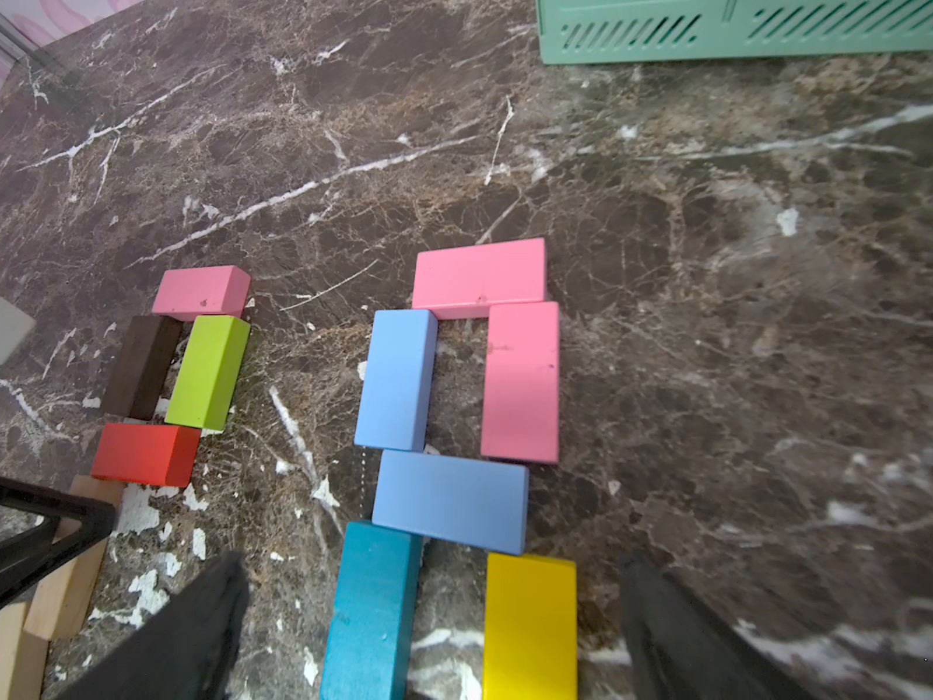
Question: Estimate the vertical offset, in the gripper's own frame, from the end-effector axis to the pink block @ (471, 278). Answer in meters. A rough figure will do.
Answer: It's 0.04 meters up.

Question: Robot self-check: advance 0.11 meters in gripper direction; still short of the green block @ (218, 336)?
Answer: Yes

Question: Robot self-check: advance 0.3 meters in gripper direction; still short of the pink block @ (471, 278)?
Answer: No

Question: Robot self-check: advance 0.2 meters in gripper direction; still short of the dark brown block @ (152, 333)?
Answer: No

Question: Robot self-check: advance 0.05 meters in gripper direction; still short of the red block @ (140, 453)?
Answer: Yes

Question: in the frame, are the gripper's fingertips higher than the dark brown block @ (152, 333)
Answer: No.

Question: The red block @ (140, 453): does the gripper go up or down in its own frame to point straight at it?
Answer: It's down.

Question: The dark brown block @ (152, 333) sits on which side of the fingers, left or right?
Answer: Hmm, left.

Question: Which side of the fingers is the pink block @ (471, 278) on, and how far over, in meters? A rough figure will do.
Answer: Looks like 0.02 meters to the right.

